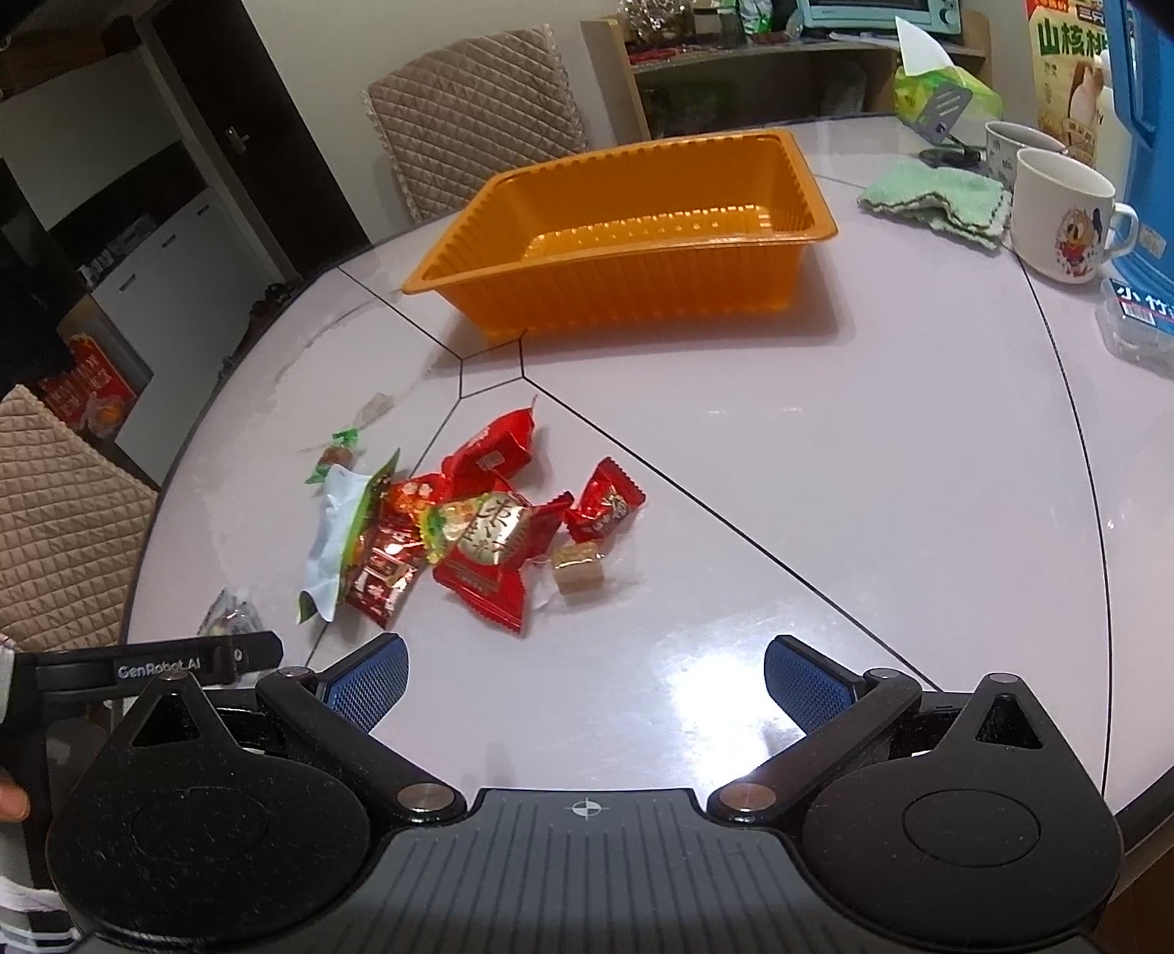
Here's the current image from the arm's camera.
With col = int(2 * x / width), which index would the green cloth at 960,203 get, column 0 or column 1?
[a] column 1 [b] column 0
a
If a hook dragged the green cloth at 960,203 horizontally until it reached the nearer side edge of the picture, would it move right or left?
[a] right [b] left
a
